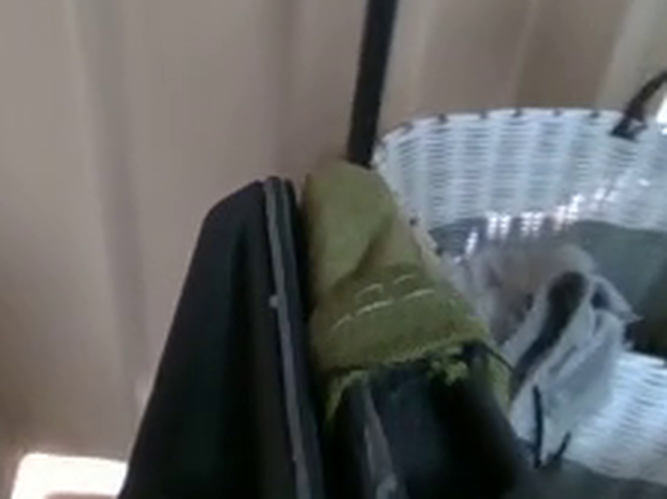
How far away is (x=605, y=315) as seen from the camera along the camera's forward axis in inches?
29.81

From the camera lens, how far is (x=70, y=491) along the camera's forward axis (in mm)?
1142

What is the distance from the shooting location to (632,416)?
0.81 m

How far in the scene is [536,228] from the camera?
109.2 centimetres

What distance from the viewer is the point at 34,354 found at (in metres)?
0.98

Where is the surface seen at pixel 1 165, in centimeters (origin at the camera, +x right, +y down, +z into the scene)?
(-27.8, -7.0, 79.4)

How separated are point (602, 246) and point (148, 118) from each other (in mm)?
526

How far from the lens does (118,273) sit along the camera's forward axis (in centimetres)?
93.4

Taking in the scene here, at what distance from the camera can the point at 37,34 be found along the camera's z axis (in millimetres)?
701

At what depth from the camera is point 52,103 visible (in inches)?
29.48

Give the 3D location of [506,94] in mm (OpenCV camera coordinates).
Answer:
(202, -186, 1206)

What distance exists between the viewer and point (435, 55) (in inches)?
41.40

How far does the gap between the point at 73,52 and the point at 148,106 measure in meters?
0.17

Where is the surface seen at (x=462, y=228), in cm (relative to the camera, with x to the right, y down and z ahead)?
(13.4, -2.3, 108.6)
